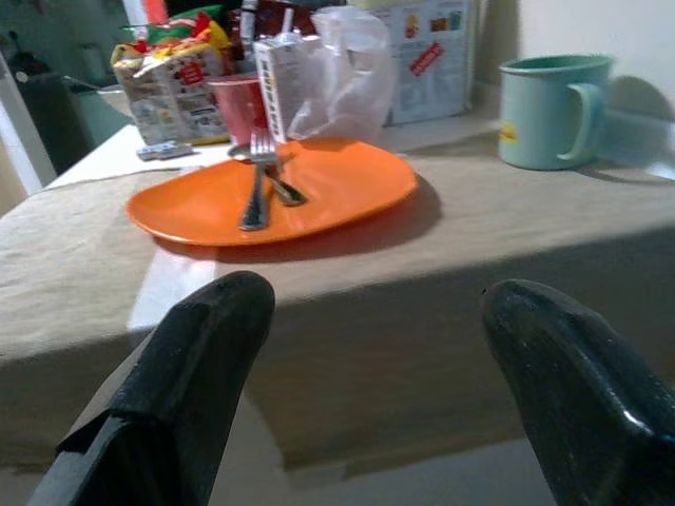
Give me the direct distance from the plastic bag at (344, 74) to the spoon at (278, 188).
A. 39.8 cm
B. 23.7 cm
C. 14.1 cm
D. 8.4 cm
C
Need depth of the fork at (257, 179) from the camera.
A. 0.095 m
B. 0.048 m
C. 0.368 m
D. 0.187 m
C
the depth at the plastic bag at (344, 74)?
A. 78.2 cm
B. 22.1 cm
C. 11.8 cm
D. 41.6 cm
D
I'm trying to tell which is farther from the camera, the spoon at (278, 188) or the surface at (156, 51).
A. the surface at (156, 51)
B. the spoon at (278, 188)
A
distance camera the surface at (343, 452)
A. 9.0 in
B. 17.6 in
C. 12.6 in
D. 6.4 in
C
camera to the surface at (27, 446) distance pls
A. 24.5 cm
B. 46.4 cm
A
